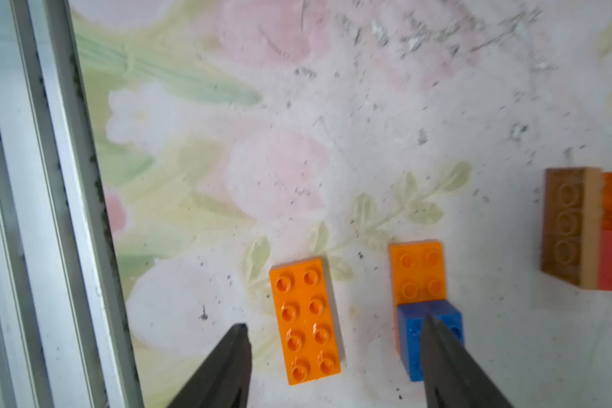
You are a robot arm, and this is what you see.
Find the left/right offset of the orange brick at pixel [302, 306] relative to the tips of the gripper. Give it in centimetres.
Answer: 1.9 cm left
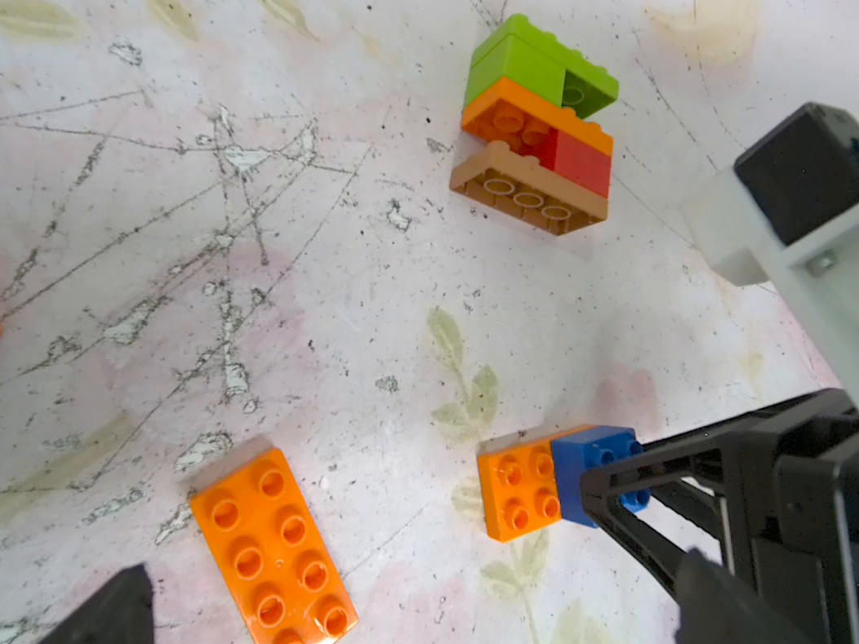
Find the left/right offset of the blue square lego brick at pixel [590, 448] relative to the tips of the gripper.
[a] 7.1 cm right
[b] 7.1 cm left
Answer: [a]
